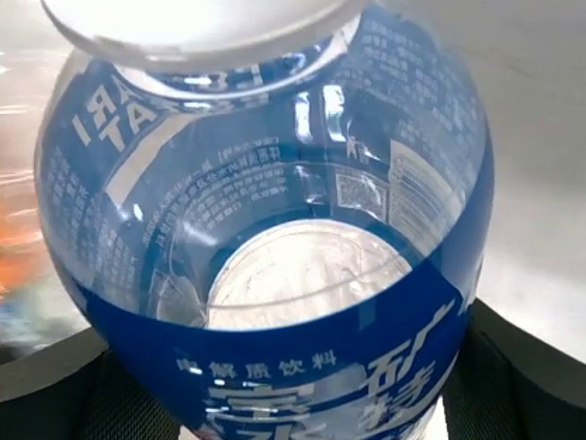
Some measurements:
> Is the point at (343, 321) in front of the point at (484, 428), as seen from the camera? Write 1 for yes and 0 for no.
1
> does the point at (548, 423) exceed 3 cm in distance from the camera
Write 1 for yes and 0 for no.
1
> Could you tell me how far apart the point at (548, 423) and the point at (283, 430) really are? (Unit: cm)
4.2 cm.
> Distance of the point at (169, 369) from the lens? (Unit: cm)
8.3 cm.
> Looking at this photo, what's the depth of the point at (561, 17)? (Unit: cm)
13.0 cm.
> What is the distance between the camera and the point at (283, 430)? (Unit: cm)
9.0 cm.
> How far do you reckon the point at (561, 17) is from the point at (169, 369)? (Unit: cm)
12.0 cm.
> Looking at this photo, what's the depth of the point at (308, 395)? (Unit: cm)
8.3 cm.
